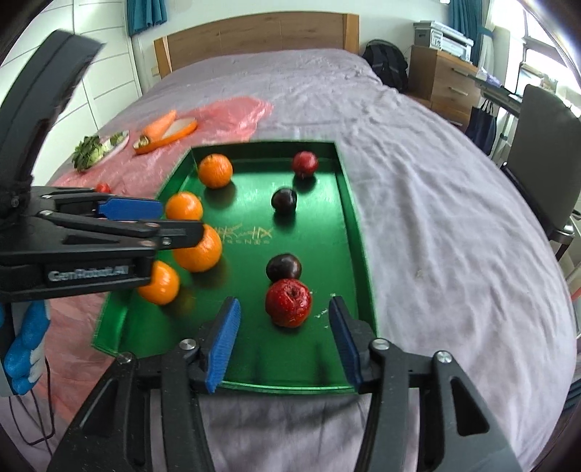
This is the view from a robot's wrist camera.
<question>If you measured straight from the spot at (289,146) to the spot at (336,402) with a ruler, what would you get, in m?</question>
<answer>approximately 0.305 m</answer>
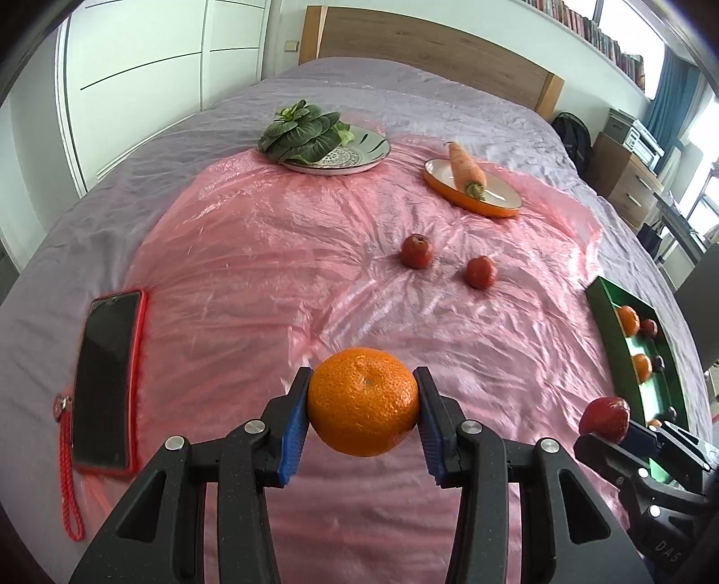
<question>If you measured straight from the spot at (450,521) to the spot at (135,329) with a ruler, what would you get, in m?</question>
<answer>approximately 0.266 m</answer>
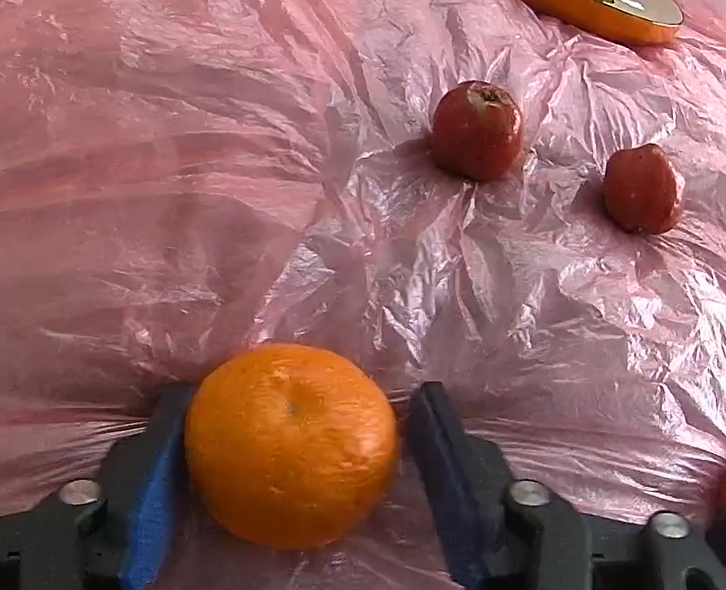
<question>If you measured straight from the spot at (9,579) to the spot at (115,110) with a ruler, what would you get, in m?</question>
<answer>approximately 0.128 m</answer>
